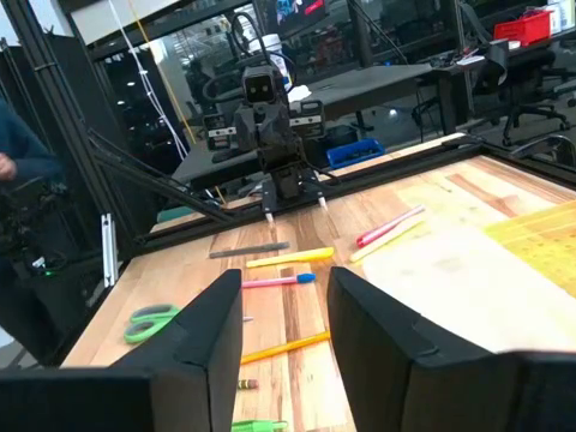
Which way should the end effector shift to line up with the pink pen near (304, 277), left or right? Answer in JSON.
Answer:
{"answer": "right"}
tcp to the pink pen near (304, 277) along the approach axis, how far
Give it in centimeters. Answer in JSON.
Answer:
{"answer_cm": 36.1}
